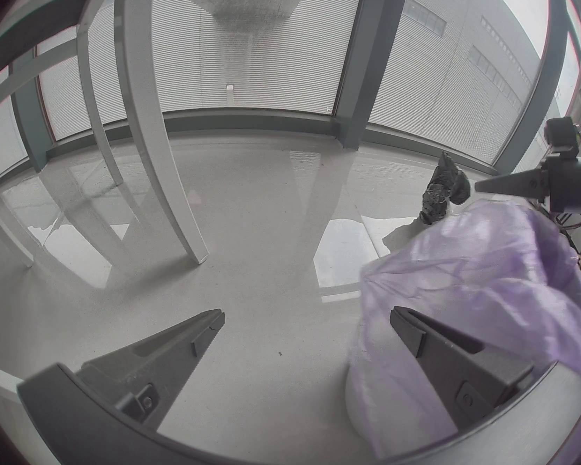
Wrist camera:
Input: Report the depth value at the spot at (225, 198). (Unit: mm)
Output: Around 376 mm
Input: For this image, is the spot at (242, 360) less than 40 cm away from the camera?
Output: Yes
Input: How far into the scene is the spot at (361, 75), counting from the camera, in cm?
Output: Around 41.0 cm
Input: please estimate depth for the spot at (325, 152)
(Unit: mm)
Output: Around 553 mm
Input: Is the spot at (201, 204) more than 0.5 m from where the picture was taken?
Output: No
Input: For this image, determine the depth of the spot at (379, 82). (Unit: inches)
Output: Around 16.2 in
